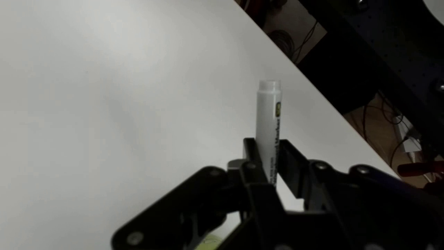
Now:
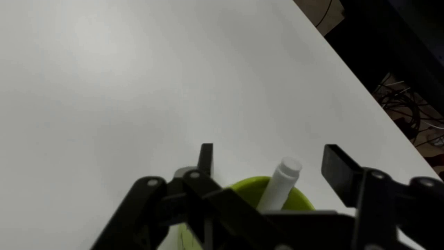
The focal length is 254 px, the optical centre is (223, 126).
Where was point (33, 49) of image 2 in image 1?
[58, 139]
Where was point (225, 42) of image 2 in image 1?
[207, 100]
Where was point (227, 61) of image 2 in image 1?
[209, 118]
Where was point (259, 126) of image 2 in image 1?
hidden
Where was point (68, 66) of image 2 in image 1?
[84, 148]
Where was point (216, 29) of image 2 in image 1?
[198, 89]
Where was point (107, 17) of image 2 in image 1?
[108, 99]
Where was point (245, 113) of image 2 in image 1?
[226, 163]
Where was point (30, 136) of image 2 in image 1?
[65, 209]
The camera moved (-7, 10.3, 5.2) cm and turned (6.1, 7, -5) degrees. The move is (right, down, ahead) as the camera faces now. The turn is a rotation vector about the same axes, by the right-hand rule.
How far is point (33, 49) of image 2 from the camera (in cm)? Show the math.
Same point in image 1: (58, 139)
Lens distortion: small
With the camera's turn undone = (58, 139) rotated by (-6.1, -7, 5) degrees = (6, 151)
Disparity in y = 151 - 49 = 102 px
Pixels from centre = 151 - 126 = 25 px
Depth = (focal length * move down - pixels from centre * move ahead) / disparity = (254 * 10.3 - 25 * 5.2) / 102 = (2616.2 - 130) / 102 = 2486.2 / 102 = 24.4 cm
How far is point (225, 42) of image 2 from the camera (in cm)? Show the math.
Same point in image 1: (207, 100)
Lens distortion: small
With the camera's turn undone = (207, 100) rotated by (-6.1, -7, 5) degrees = (177, 124)
Disparity in y = 124 - 42 = 82 px
Pixels from centre = 124 - 126 = -2 px
Depth = (focal length * move down - pixels from centre * move ahead) / disparity = (254 * 10.3 - (-2) * 5.2) / 82 = (2616.2 - (-10.4)) / 82 = 2626.6 / 82 = 32.0 cm
